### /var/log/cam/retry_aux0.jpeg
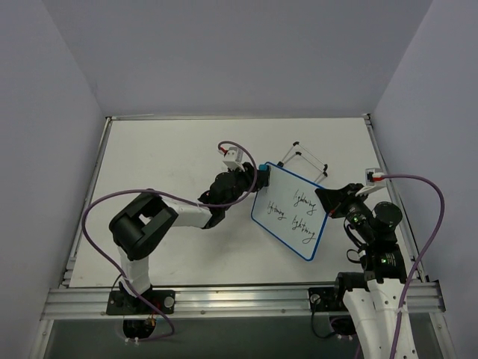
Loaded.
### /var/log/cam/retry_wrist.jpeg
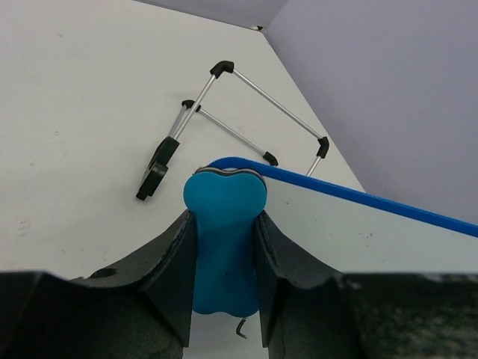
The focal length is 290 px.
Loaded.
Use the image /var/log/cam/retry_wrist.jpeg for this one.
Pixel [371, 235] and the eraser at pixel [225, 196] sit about 7.7 cm from each other.
